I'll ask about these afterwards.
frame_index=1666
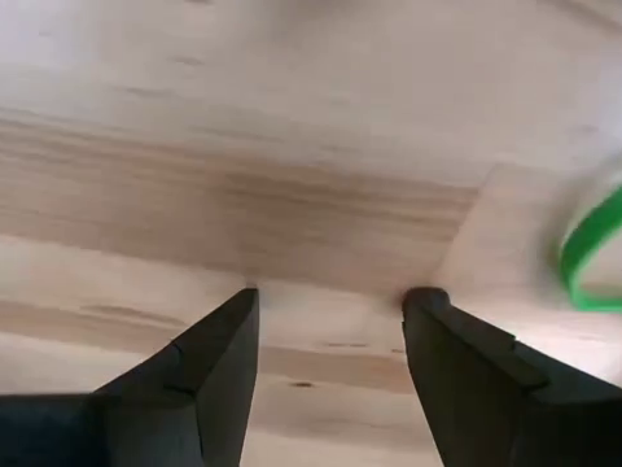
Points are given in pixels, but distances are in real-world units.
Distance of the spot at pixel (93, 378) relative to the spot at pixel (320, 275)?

approximately 9.4 cm

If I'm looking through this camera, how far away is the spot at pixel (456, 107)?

approximately 7.9 cm

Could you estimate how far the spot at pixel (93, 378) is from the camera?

approximately 14.3 cm

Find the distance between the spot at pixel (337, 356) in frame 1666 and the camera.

approximately 13.0 cm

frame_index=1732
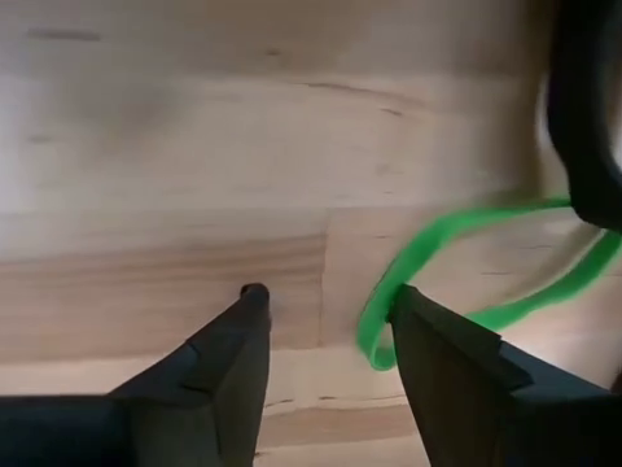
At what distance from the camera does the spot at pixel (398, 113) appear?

approximately 7.9 cm

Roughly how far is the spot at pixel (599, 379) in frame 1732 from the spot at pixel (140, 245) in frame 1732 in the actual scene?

approximately 13.6 cm

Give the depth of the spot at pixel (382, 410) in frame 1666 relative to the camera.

approximately 15.0 cm

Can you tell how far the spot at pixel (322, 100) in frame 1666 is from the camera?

approximately 7.8 cm

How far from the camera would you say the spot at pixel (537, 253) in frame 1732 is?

approximately 10.1 cm

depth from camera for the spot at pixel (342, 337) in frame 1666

approximately 12.4 cm

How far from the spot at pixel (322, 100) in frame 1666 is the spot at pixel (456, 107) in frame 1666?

approximately 2.5 cm

